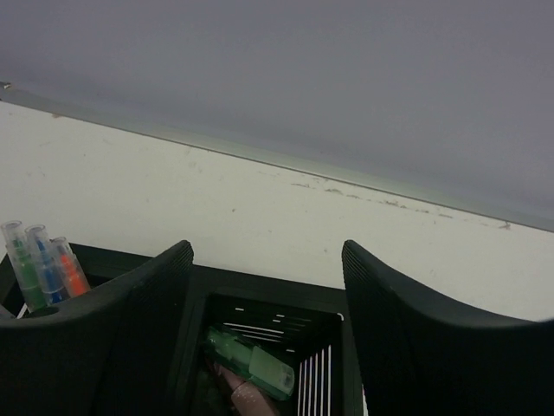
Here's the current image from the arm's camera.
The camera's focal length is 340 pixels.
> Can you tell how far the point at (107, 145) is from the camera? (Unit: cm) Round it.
38
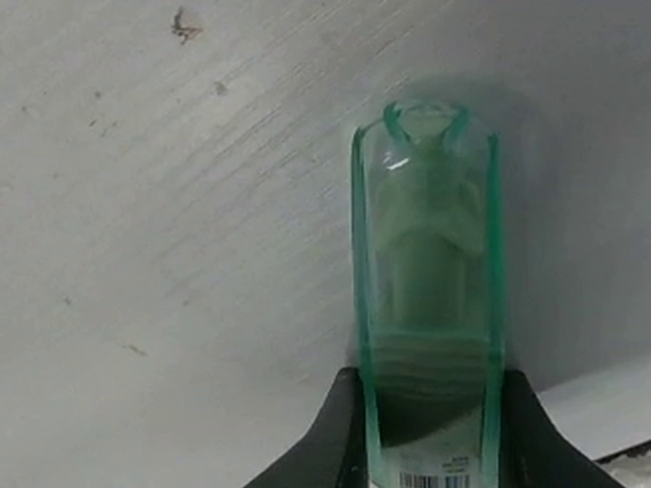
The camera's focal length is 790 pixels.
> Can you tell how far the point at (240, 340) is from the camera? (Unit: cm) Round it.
15
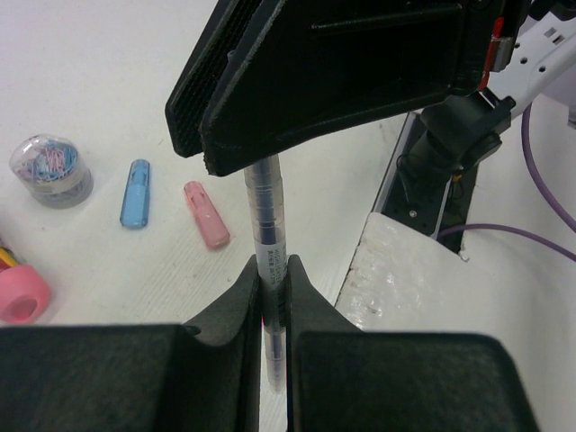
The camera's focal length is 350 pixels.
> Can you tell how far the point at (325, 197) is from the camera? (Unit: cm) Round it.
44
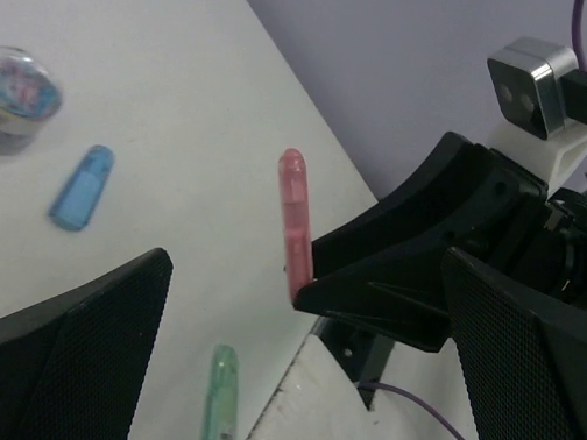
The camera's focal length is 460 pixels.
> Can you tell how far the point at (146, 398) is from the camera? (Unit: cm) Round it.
35
